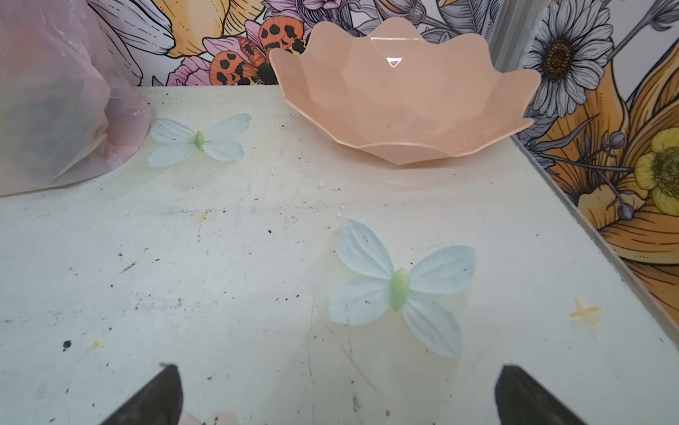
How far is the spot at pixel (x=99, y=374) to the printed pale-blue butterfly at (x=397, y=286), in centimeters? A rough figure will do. Best guess: 18 cm.
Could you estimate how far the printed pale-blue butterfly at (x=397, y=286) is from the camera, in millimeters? Its depth is about 224 mm.
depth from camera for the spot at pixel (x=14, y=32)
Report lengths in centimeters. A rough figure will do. It's 23 cm away.
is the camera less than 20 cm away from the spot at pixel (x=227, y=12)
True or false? false
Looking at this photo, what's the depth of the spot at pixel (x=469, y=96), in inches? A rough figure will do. Around 14 in.
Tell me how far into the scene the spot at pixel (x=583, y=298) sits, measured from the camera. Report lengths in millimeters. Depth: 224 mm.
